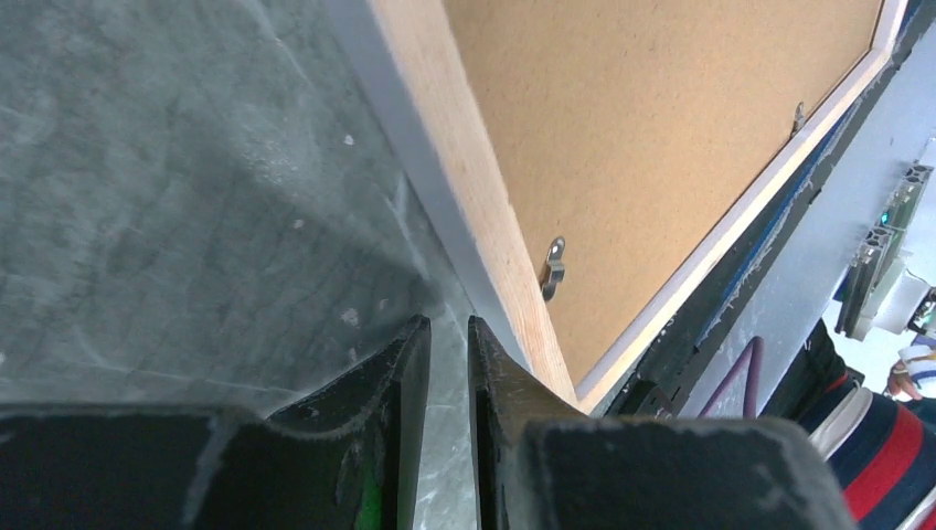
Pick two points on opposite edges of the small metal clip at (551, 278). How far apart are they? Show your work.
Real span ≈ 2.7 cm
Edge pixels: (546, 301), (562, 238)
Span in pixels = √((562 − 546)² + (301 − 238)²) = 65 px
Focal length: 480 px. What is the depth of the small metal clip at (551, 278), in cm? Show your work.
Depth = focal length × real span / span in pixels = 480 × 2.7 / 65 = 19.9 cm
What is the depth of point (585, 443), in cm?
3.2
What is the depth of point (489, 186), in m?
0.143
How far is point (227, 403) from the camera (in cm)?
12.0
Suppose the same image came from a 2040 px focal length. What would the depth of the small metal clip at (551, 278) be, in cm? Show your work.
Depth = focal length × real span / span in pixels = 2040 × 2.7 / 65 = 84.7 cm
